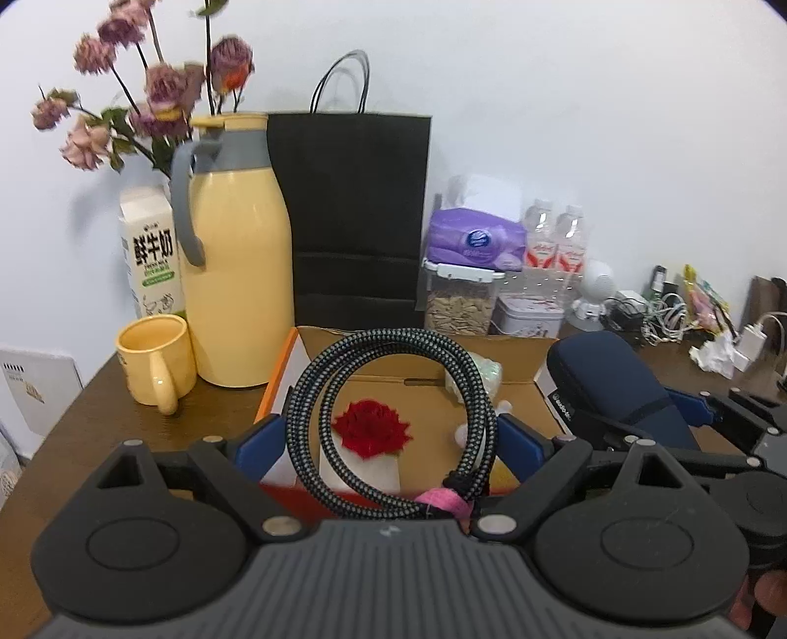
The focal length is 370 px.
> Out of the yellow mug at pixel (x=148, y=382) and the red fabric flower at pixel (x=370, y=429), which is the smaller object in actual size?
red fabric flower
> To get the milk carton at pixel (x=148, y=240) to the horizontal middle of the wrist-camera image, which way does it need to be moved sideways?
right
> To get to the yellow thermos jug at pixel (x=230, y=216), does the yellow mug at pixel (x=148, y=382) need to travel up or down in the frame?
up
> Look at the red fabric flower at pixel (x=370, y=429). Is the black paper bag at pixel (x=350, y=174) closer to the camera than that, or farther?
farther
> If the robot picked up the milk carton at pixel (x=148, y=240) and set it down at the red fabric flower at pixel (x=370, y=429), would the object move farther from the camera or closer to the camera?
closer
> The milk carton at pixel (x=148, y=240): which way does the red fabric flower at pixel (x=370, y=429) have to move to get there, right or left?
left
> Would a person carrying the black paper bag at pixel (x=350, y=174) over to the yellow thermos jug at pixel (x=230, y=216) have to move it toward the right or the left side of the photo?
left
> In the image, should the red fabric flower at pixel (x=370, y=429) move up or down to reach the yellow thermos jug at pixel (x=230, y=216)?
up
